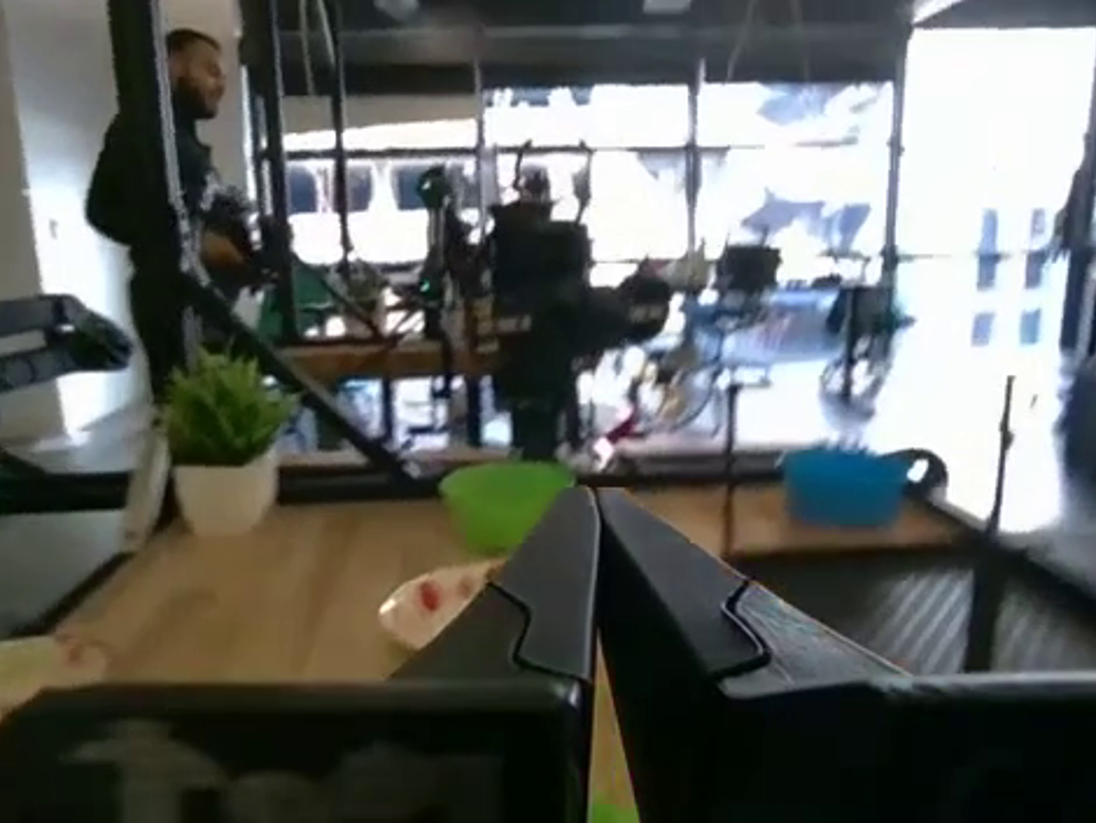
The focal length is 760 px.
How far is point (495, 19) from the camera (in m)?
4.031
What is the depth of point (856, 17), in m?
3.864
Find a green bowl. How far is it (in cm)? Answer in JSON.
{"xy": [502, 493], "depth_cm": 68.4}
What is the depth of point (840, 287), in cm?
405.9
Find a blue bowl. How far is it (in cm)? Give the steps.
Position in the image: (845, 483)
Edges: (785, 484), (904, 492)
Span in pixels = sqrt((904 - 785)^2 + (492 - 484)^2) = 119 px
Real span: about 10.3 cm
Depth = focal length * real span / span in pixels = 760 * 10.3 / 119 = 65.8 cm
